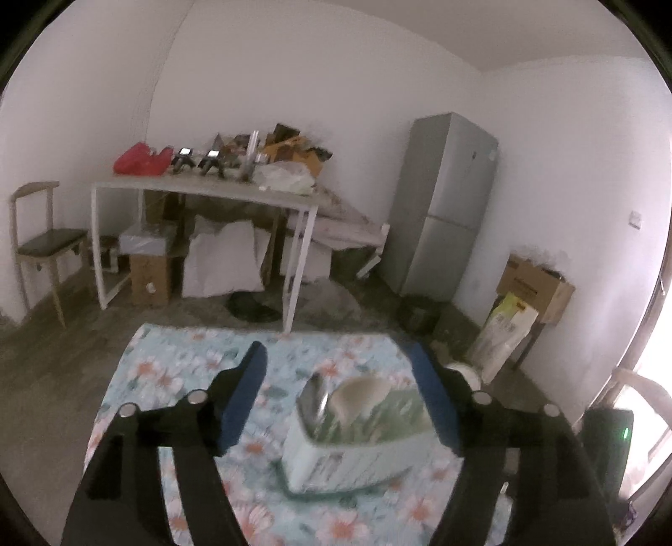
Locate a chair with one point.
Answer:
[38, 248]

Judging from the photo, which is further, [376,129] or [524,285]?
[376,129]

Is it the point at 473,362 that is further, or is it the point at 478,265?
the point at 478,265

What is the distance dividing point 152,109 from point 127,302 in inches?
69.44

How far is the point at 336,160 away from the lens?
6.771ft

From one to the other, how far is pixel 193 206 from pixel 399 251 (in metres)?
1.737

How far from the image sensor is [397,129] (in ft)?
6.738

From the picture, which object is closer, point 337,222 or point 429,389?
point 429,389

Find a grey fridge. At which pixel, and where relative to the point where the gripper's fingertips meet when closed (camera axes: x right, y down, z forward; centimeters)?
(440, 205), offset (81.1, -63.9, 170.0)

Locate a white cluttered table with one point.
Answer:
(200, 188)

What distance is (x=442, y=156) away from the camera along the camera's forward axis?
167.1cm

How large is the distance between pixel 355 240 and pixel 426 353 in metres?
1.985

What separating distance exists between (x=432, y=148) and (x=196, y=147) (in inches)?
77.03

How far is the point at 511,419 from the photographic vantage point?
0.201 ft

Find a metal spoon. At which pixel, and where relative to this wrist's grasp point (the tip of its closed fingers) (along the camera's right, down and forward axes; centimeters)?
(314, 399), offset (-1.7, 5.8, 5.9)

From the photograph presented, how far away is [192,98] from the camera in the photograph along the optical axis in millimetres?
1532

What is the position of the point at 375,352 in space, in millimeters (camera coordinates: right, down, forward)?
(79, 142, 511)

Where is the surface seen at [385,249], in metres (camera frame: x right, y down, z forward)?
(0.455, -0.313, 2.367)

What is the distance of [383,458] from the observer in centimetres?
20.6

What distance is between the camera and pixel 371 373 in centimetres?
44.9

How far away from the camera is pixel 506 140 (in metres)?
1.684
